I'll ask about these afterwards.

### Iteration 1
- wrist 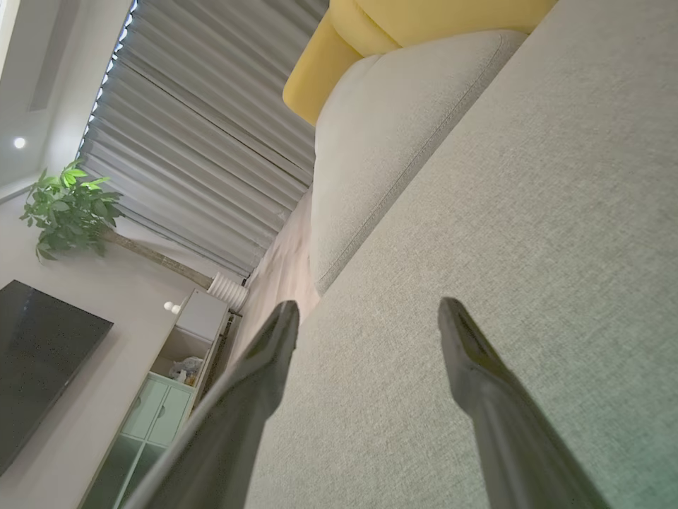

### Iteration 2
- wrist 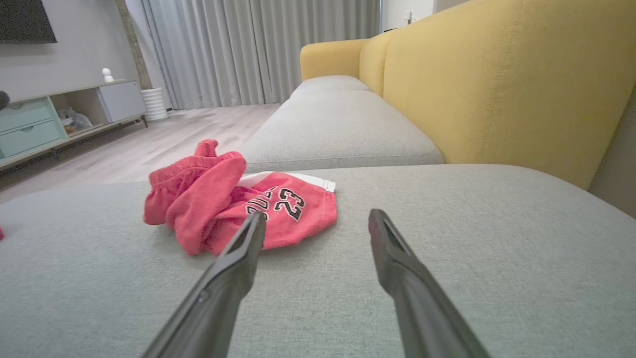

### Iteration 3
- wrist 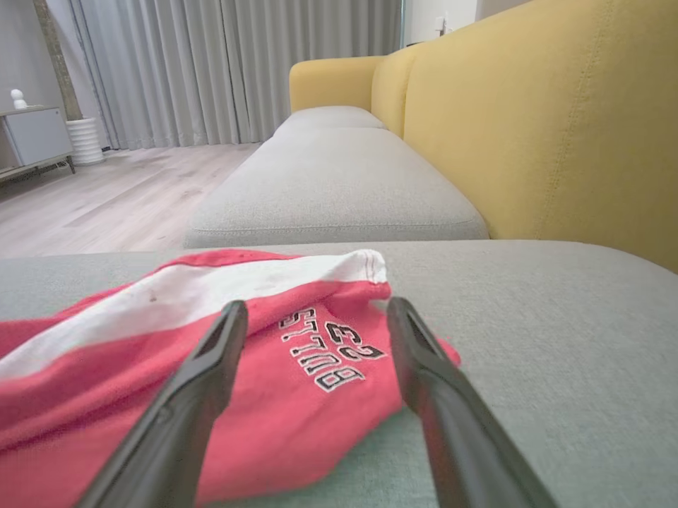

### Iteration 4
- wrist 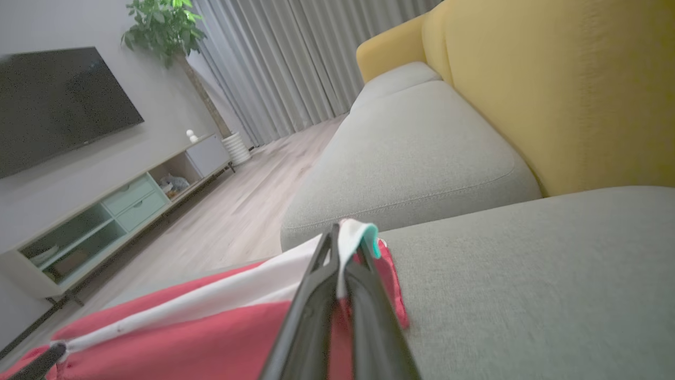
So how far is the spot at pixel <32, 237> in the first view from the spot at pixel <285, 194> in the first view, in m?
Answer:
2.2 m
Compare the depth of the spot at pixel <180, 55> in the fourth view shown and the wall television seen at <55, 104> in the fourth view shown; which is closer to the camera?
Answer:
The wall television seen at <55, 104> in the fourth view shown
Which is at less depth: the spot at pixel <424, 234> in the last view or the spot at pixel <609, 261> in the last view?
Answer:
The spot at pixel <609, 261> in the last view
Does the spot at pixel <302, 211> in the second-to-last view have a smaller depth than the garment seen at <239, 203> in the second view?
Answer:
No
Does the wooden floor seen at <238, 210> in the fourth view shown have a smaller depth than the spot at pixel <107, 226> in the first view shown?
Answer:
Yes
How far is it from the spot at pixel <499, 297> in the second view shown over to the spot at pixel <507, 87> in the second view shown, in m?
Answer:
0.5 m
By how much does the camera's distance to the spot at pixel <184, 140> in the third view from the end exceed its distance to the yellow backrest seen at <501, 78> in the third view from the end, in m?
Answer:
1.6 m
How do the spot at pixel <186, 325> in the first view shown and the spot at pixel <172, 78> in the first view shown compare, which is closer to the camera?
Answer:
The spot at pixel <186, 325> in the first view shown
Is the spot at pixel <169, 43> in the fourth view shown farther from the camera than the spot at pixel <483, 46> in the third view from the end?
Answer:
Yes
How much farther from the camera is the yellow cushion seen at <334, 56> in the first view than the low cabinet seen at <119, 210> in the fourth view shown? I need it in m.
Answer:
0.6 m
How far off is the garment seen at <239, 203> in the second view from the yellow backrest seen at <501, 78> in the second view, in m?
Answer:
0.5 m
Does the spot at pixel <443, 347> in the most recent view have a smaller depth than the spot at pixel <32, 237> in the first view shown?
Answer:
Yes
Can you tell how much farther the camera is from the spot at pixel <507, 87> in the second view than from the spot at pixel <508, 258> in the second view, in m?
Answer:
0.3 m
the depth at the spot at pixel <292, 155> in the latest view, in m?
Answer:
2.7 m
